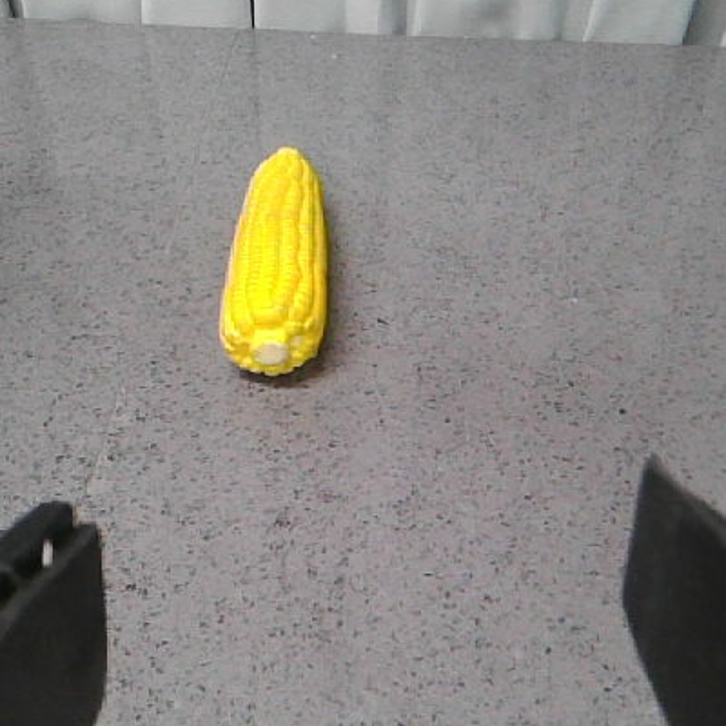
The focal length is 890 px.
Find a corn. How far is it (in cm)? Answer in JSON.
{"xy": [273, 313], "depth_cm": 40.3}
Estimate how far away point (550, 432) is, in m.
0.408
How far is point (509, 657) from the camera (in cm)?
32.5
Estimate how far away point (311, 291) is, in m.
0.419
